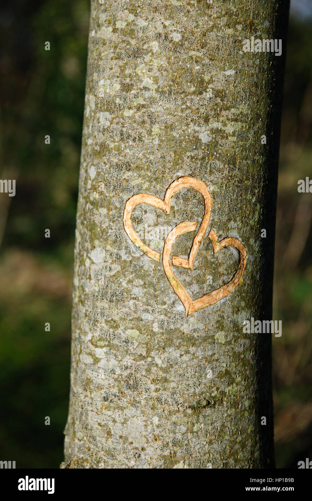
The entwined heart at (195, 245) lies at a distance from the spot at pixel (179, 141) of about 13 cm.
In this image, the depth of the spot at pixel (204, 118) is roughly 59 cm.
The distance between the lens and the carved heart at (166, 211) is 59 cm.
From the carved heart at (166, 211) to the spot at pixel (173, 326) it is 15 cm.
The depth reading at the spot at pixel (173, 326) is 60 cm.
